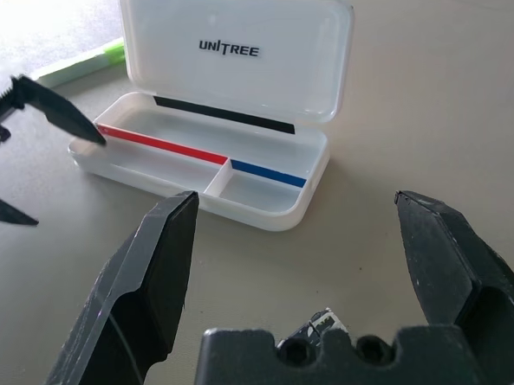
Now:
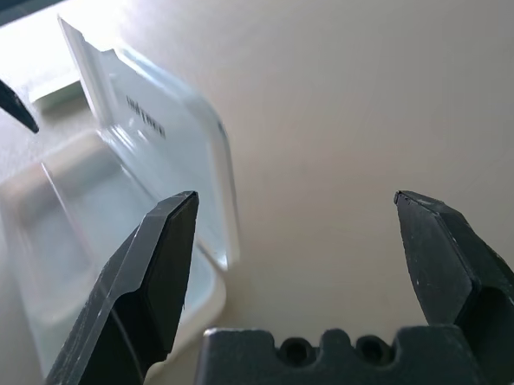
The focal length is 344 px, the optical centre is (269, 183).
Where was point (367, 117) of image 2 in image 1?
[351, 106]
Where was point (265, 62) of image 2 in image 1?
hidden
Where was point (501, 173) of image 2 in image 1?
[468, 163]
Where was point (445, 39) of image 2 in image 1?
[427, 36]
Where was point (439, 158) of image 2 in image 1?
[414, 148]
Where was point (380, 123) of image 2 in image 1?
[362, 113]
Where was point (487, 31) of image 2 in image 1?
[466, 32]
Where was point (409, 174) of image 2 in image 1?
[386, 161]
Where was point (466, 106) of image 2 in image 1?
[442, 101]
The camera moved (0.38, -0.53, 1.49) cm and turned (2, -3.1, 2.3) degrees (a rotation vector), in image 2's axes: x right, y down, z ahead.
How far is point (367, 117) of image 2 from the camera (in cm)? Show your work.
Match in image 1: (351, 106)
Lens distortion: small
Corrected for the turn = (351, 106) rotated by (-2, 3.1, -2.3) degrees = (367, 114)
Parallax in y = 114 - 117 = -3 px, too small to triangulate
Estimated depth ≈ 28.2 cm
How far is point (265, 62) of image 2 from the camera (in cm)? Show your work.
Match in image 1: hidden, so can't triangulate
Estimated depth ≈ 37.2 cm
